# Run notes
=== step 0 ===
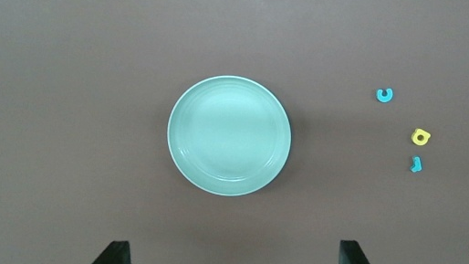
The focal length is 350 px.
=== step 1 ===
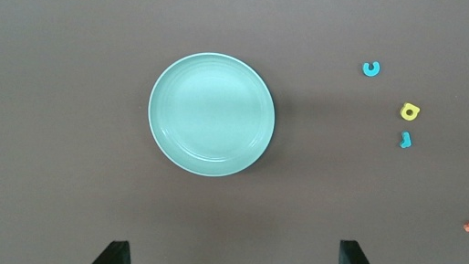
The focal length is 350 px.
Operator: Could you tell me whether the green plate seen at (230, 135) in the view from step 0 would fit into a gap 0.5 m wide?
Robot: yes
